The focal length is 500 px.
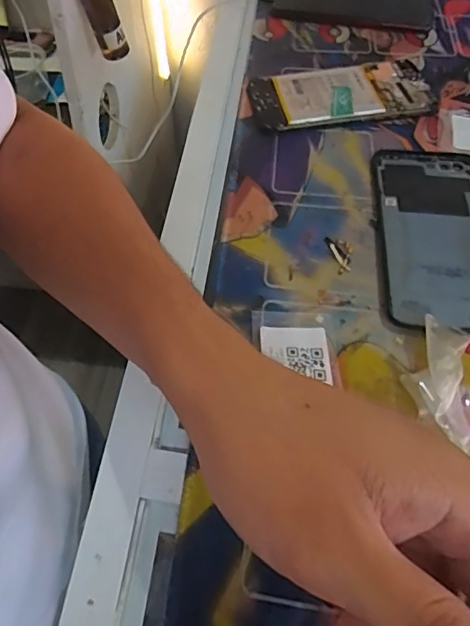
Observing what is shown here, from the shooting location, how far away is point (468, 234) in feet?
1.15

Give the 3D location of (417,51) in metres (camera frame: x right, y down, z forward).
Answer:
(0.169, -0.249, 0.452)

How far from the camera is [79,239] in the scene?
257 millimetres

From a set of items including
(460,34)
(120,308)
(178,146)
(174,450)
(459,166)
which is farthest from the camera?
(178,146)

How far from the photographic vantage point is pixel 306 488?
0.537 feet

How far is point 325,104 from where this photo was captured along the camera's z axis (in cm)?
40.4

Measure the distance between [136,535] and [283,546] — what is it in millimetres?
131

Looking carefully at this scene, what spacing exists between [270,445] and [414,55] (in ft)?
1.39

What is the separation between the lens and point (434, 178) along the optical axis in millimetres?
378

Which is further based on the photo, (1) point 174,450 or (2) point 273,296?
(2) point 273,296

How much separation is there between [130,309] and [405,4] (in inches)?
18.63

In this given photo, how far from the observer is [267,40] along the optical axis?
1.523 feet

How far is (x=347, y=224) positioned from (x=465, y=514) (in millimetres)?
225

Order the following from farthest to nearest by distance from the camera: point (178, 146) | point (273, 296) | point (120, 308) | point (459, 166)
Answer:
point (178, 146) → point (459, 166) → point (273, 296) → point (120, 308)

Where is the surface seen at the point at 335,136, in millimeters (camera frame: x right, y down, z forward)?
(80, -150, 401)

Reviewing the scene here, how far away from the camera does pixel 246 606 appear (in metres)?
0.25

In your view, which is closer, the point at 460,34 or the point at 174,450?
the point at 174,450

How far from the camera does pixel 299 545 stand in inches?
6.32

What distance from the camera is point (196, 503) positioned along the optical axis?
0.892ft

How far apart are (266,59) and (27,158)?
280mm

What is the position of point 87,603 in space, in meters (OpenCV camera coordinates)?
(-0.073, 0.134, 0.254)

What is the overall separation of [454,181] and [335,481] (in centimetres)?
29.1
